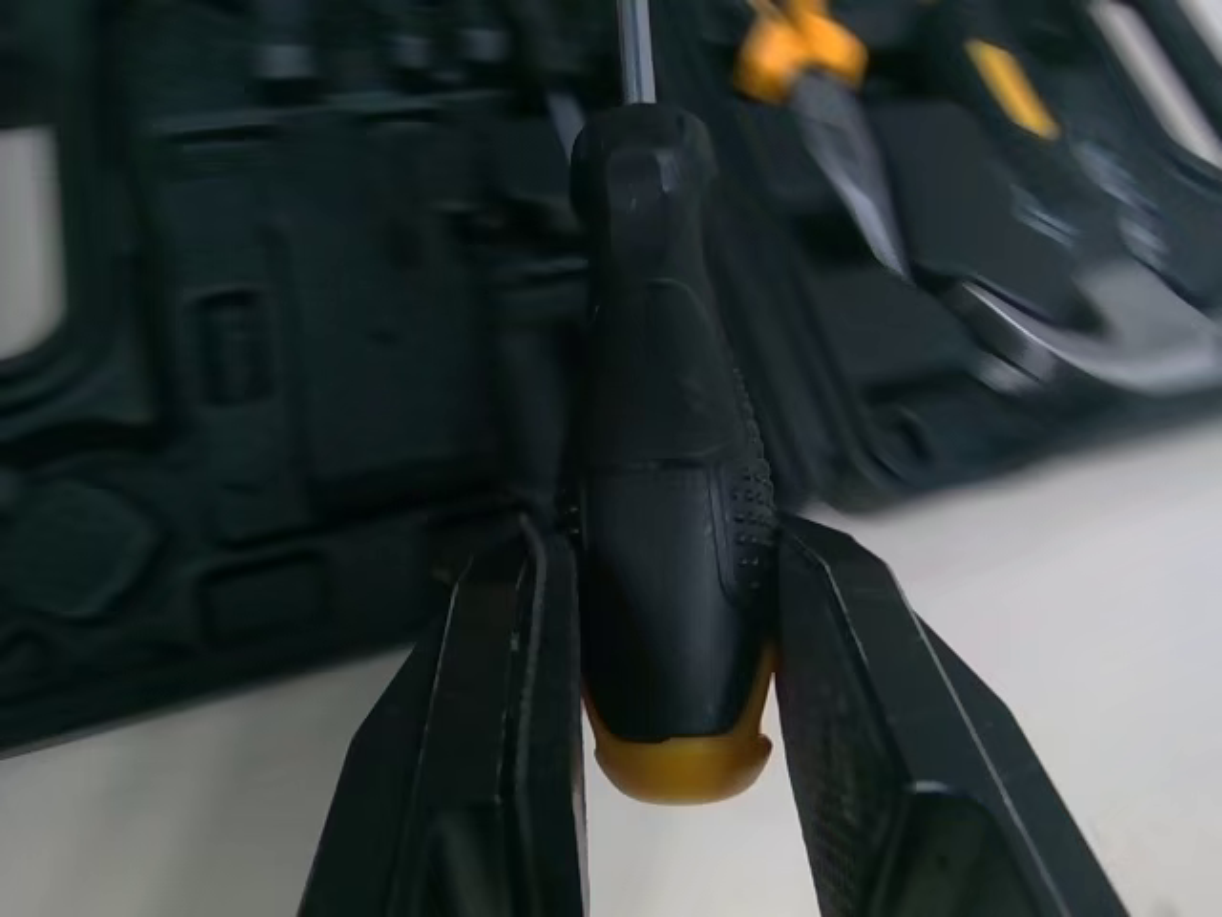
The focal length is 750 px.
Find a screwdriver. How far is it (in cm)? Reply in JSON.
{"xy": [673, 488], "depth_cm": 8.5}
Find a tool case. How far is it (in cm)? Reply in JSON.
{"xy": [294, 396], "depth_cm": 14.8}
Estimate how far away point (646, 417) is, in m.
0.09
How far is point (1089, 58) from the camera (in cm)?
22.7
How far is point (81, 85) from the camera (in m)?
0.17
